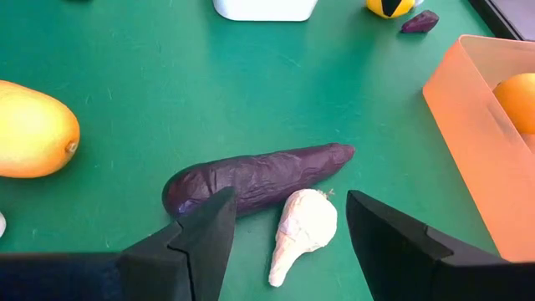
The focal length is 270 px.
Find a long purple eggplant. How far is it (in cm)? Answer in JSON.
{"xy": [266, 176], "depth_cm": 18.6}
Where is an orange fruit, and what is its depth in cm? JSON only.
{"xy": [39, 128], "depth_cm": 16.0}
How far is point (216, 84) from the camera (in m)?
0.261
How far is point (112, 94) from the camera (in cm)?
23.2
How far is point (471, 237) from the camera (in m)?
0.234
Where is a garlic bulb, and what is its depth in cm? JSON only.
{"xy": [307, 225], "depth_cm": 17.6}
